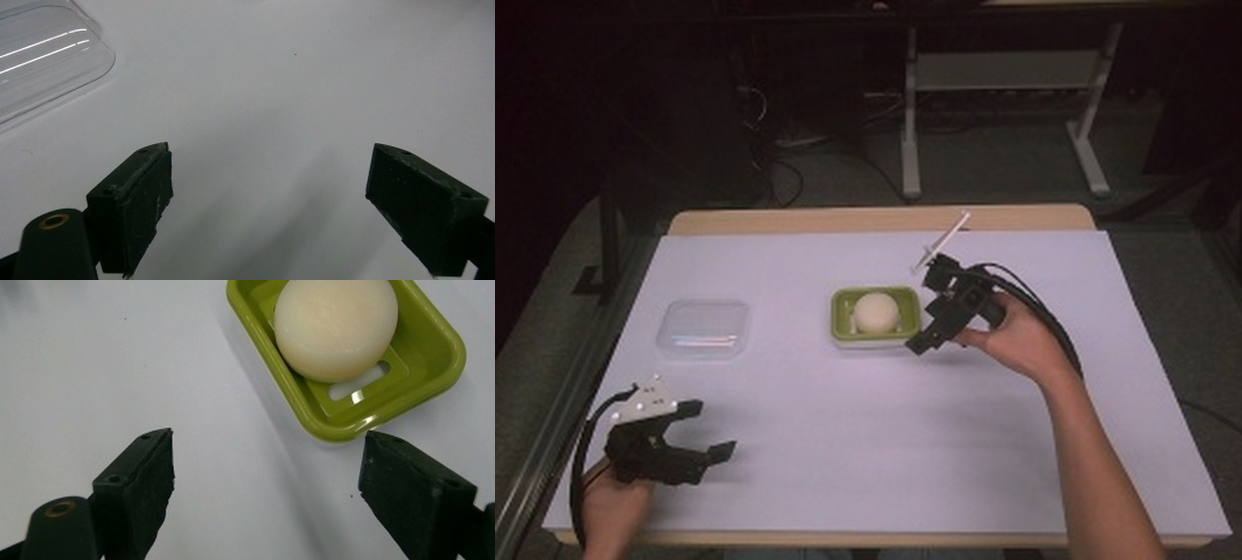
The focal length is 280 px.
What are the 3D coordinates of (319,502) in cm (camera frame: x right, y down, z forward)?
(4.4, 5.0, 17.2)

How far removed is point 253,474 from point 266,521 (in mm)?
30

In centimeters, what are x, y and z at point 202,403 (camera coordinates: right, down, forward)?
(-3.1, -1.1, 19.7)

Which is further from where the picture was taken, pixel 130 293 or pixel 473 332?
pixel 130 293

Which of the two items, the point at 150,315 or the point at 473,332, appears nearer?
the point at 473,332

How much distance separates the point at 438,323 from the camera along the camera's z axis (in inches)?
6.00

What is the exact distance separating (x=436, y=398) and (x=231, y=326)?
14.3cm

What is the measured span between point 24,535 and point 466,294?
1.130 ft

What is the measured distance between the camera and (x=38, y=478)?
0.202 m

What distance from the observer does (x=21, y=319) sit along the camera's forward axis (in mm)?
238

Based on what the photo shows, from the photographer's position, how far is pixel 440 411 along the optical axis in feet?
0.571

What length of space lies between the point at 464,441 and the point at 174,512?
0.183 meters

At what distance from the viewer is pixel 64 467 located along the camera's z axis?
0.201 m

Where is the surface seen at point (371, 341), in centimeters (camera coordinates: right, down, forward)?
(6.2, -4.0, 14.4)

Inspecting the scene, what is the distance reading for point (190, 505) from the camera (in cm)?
18.2

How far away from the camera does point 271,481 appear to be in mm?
178

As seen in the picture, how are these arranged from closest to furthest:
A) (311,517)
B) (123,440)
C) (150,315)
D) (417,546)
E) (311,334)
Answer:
(417,546), (311,334), (311,517), (123,440), (150,315)

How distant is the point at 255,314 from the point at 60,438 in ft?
0.554

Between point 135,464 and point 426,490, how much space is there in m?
0.072

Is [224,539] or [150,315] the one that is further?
[150,315]

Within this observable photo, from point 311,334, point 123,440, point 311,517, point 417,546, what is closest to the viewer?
point 417,546

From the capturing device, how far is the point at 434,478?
67 millimetres

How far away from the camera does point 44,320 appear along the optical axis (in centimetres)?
23.4
